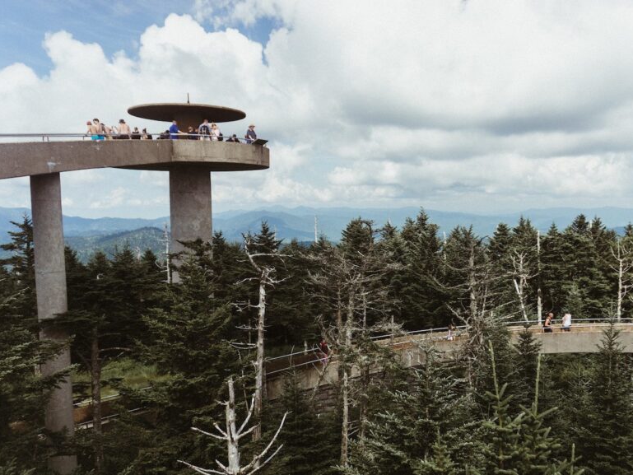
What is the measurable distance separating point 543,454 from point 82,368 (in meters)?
29.1

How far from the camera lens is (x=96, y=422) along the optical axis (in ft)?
65.7

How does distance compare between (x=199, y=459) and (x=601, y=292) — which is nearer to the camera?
(x=199, y=459)

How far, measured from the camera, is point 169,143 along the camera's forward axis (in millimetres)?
22414

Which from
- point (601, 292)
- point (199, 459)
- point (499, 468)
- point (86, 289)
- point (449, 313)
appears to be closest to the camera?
point (499, 468)

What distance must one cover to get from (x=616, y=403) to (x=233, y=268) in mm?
18432

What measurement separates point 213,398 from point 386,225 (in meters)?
32.9

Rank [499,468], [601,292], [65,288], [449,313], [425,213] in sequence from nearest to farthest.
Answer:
1. [499,468]
2. [65,288]
3. [449,313]
4. [601,292]
5. [425,213]

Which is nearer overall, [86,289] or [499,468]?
[499,468]

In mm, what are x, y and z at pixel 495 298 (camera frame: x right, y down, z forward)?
(14503, 4928, 34819)

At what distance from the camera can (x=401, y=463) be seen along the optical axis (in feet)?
37.6

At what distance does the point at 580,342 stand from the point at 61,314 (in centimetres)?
2898

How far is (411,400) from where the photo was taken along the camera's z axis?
11.4 meters

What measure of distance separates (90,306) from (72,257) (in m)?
14.7

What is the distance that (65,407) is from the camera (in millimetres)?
18719

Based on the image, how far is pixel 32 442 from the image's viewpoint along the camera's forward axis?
13.9 m

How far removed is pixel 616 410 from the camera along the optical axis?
56.4 ft

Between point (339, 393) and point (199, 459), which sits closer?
point (199, 459)

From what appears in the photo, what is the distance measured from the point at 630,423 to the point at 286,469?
13.9 meters

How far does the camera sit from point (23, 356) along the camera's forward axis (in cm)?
1480

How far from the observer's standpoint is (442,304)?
120 ft

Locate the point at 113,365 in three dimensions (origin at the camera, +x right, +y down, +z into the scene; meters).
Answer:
(-15.21, 9.64, 35.03)

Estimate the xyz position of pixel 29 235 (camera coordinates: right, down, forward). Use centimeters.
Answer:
(-1749, -14, 2891)
